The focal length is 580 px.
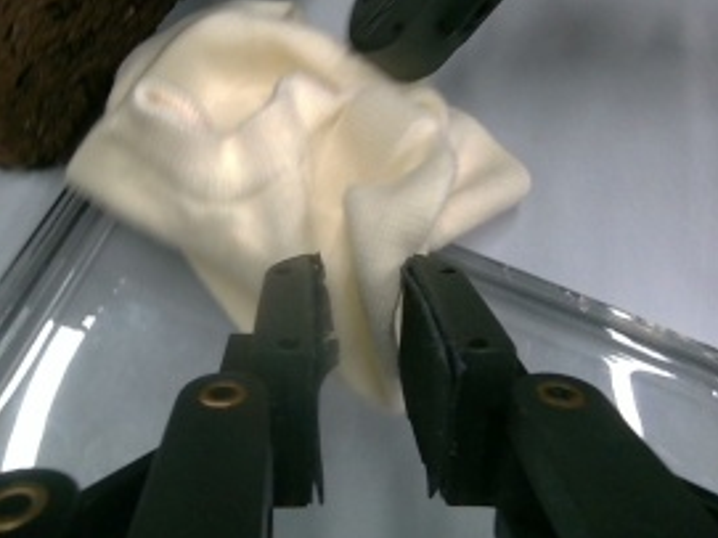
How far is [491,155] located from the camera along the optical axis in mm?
172

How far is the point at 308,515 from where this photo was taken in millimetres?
125

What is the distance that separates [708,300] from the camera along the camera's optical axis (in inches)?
7.06

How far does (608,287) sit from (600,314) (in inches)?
0.46

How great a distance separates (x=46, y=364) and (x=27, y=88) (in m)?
0.063

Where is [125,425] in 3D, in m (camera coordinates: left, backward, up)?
(0.052, -0.123, -0.035)

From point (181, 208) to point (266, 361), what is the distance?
45 mm

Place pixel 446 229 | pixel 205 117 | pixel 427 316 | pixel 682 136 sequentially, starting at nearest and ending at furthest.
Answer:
pixel 427 316
pixel 205 117
pixel 446 229
pixel 682 136

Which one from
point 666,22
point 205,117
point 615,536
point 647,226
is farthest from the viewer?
point 666,22

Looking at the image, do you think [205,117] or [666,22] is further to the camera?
[666,22]

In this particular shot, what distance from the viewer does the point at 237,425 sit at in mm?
62

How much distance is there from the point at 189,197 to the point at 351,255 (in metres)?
0.031

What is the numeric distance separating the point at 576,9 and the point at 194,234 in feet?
0.623

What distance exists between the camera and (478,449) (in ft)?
0.239

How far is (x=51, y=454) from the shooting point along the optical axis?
0.382 ft

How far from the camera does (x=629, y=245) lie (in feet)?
0.595

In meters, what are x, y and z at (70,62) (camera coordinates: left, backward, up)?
(0.072, -0.136, 0.051)

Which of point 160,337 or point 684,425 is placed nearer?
point 160,337

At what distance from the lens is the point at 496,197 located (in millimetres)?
167

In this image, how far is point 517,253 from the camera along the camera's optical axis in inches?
6.70

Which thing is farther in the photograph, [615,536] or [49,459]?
[49,459]

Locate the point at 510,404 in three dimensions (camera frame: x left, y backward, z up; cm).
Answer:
(-1.8, -7.0, -1.6)
